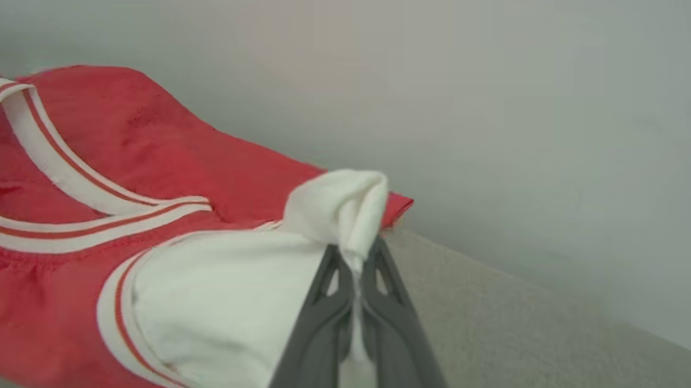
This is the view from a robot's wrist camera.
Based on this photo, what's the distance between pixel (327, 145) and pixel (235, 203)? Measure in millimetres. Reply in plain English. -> The actual distance between pixel (327, 145) and pixel (235, 203) is close to 219 millimetres.
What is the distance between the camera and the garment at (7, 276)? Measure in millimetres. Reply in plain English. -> The range from the camera to the garment at (7, 276) is 197 millimetres.
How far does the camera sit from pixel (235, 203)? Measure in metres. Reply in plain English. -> Looking through the camera, pixel (235, 203) is about 0.249 metres away.
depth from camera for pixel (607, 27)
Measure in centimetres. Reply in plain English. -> Looking through the camera, pixel (607, 27) is about 28.6 centimetres away.
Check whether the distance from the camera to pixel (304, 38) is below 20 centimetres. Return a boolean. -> False
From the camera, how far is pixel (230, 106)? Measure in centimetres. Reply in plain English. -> In this image, the depth of pixel (230, 106) is roughly 46.5 centimetres.
